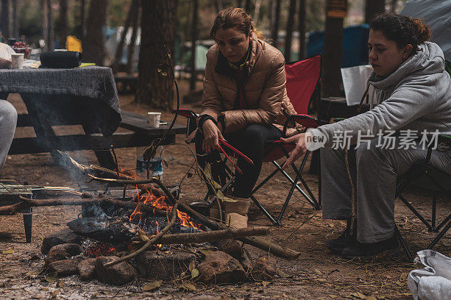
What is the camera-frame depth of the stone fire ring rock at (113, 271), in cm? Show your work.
Edge pixels: (95, 271), (136, 271)
Actual size parallel to the image plane ≈ 21.2 cm
Size in the image = 136 − 95 = 41 px
Focal length ≈ 550 px
Depth = focal length × actual size / size in the image = 550 × 21.2 / 41 = 284.4 cm
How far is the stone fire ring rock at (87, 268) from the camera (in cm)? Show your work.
Edge pixels: (86, 258), (86, 280)
Actual size parallel to the image plane ≈ 11.8 cm
Size in the image = 280 − 258 = 22 px
Depth = focal length × actual size / size in the image = 550 × 11.8 / 22 = 295.0 cm
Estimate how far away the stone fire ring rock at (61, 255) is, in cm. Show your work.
Edge pixels: (45, 256), (80, 246)
Actual size parallel to the image plane ≈ 20.2 cm
Size in the image = √((80 − 45)² + (256 − 246)²) = 36 px
Depth = focal length × actual size / size in the image = 550 × 20.2 / 36 = 308.6 cm
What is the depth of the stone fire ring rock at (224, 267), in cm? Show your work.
Edge pixels: (197, 269), (244, 269)
Actual size parallel to the image plane ≈ 24.5 cm
Size in the image = 244 − 197 = 47 px
Depth = focal length × actual size / size in the image = 550 × 24.5 / 47 = 286.7 cm
